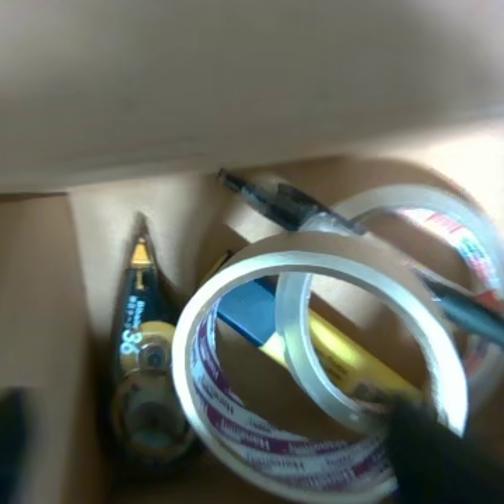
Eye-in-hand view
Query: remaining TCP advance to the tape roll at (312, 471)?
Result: Estimated 4.1 centimetres.
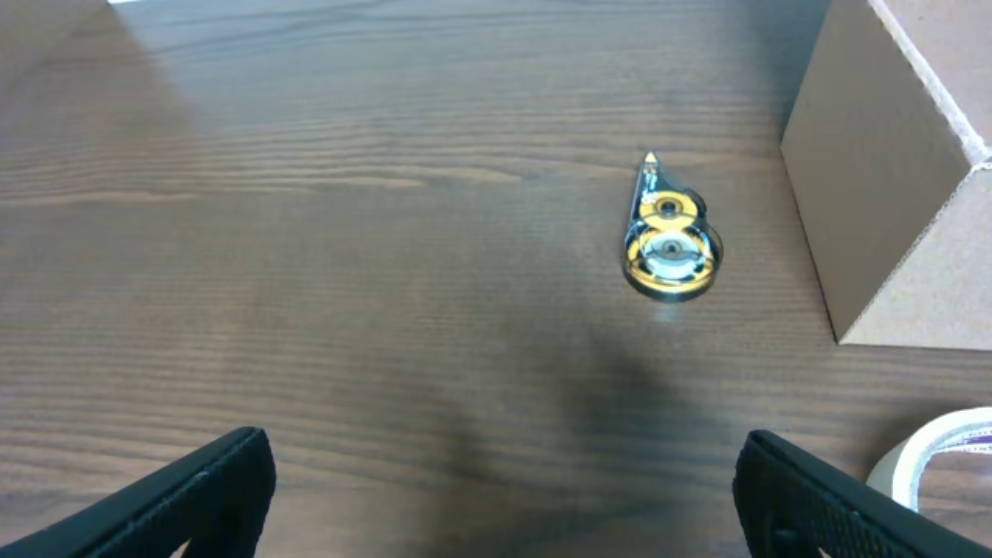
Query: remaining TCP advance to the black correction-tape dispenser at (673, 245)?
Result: Estimated 15.7 centimetres.
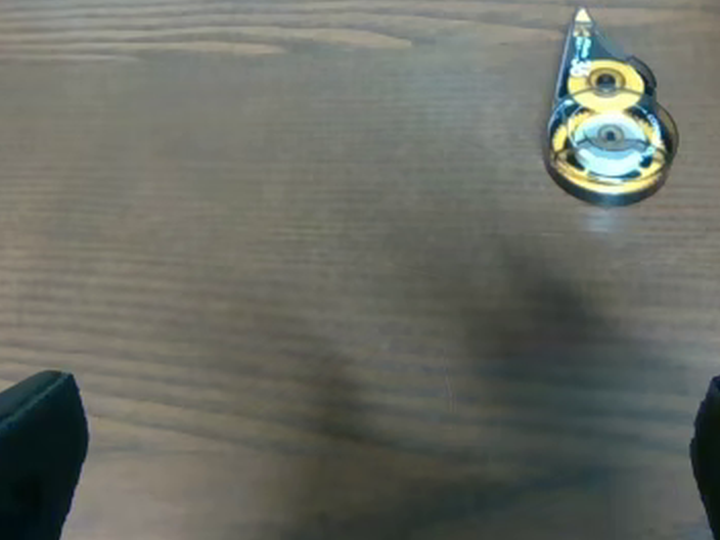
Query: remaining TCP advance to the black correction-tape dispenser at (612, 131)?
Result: Estimated 15.8 centimetres.
